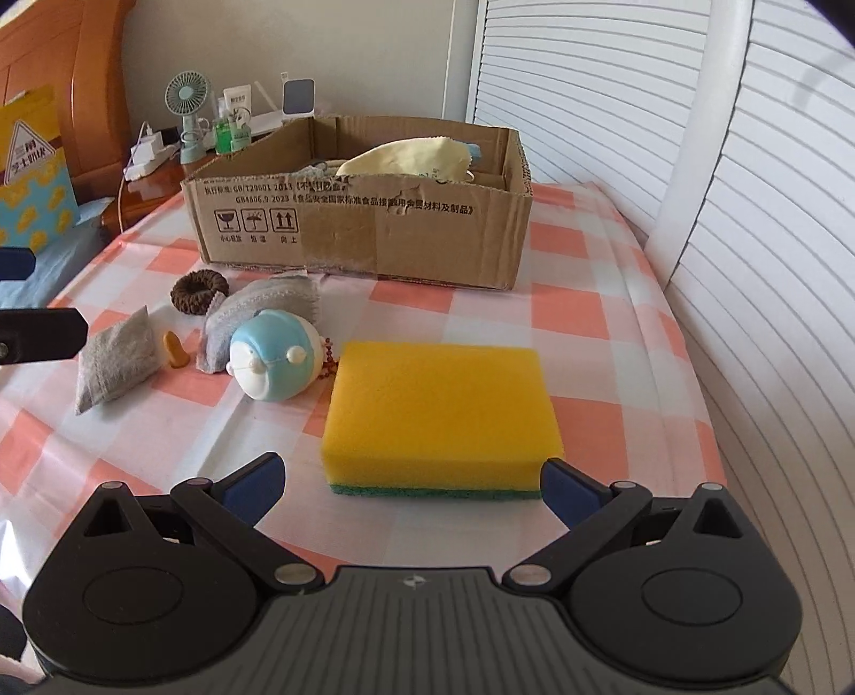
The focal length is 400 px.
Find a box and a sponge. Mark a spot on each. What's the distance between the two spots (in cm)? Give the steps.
Box: pixel (363, 213), depth ≈ 24.5 cm
Sponge: pixel (440, 406), depth ≈ 16.7 cm
Gap across the image ≈ 12.4 cm
Depth gap = 24.5 − 16.7 = 7.8 cm
Distance = √(gap across the image² + depth gap²) = √(12.4² + 7.8²) = 14.6 cm
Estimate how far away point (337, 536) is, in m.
0.157
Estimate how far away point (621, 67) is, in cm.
36.2
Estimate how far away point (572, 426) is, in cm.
19.9
